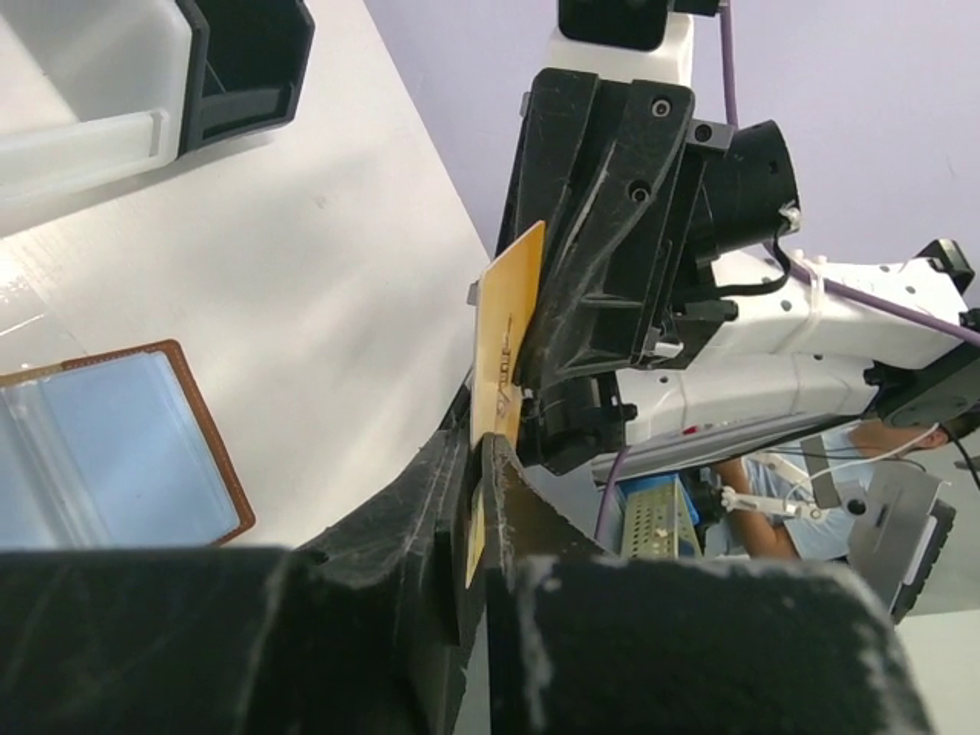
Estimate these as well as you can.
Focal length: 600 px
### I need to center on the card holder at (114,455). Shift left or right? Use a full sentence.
Horizontally, the card holder is offset from the gripper to the left.

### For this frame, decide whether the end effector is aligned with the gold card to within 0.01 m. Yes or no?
no

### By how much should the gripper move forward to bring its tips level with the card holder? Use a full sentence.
The fingertips would come level with the card holder after a forward move of 0.047 m.

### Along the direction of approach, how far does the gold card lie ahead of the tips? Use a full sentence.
The fingertips would come level with the gold card after a forward move of 0.030 m.

